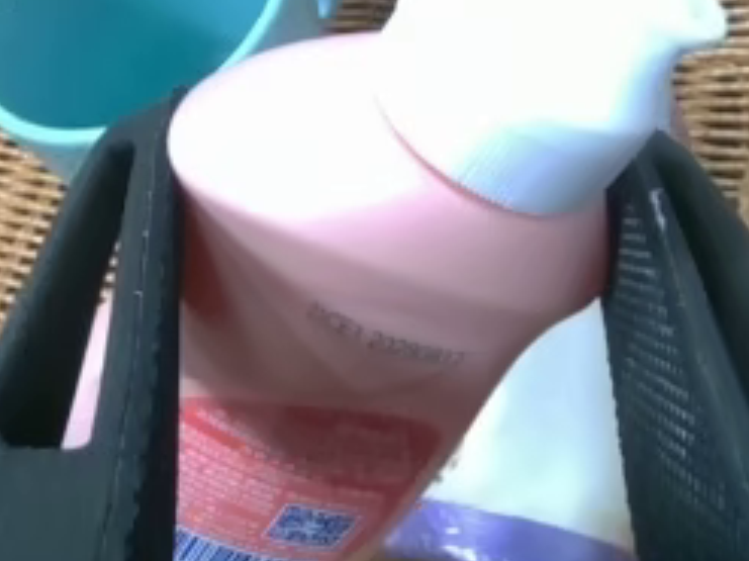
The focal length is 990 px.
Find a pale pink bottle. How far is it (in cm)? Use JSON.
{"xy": [377, 265], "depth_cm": 9.3}
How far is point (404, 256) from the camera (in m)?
0.092
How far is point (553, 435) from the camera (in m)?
0.192
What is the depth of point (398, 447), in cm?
11.2
